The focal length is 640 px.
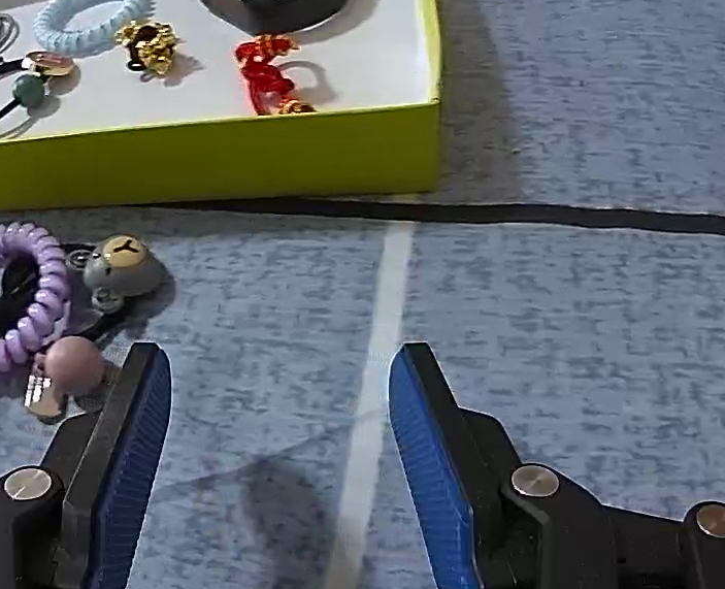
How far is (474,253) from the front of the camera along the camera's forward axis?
0.547 feet

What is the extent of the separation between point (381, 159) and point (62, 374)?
0.100m

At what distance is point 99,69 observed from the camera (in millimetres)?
220

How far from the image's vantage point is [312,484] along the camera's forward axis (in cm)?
13.8

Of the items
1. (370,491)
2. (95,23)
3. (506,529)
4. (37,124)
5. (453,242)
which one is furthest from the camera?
(95,23)

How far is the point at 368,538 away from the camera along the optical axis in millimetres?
131

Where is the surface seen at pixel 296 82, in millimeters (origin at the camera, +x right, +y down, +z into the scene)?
(-22, -72, 207)

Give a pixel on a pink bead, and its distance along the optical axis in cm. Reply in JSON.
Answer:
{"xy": [71, 367], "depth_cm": 14.4}

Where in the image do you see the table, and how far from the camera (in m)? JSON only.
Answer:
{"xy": [590, 336], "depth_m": 0.151}

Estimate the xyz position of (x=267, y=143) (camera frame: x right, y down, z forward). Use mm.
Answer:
(-24, -39, 161)

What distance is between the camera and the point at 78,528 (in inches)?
2.82

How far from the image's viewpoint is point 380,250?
0.170 meters

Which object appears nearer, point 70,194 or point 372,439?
point 372,439

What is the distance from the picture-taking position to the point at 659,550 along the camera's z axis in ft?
0.249

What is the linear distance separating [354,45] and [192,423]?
0.473 ft

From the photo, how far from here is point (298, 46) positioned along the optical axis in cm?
21.8

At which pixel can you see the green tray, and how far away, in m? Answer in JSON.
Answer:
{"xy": [116, 171], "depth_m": 0.169}

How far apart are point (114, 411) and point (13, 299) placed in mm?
90

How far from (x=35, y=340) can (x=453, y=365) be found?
0.106m

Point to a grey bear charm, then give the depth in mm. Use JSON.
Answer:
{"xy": [123, 274], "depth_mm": 158}
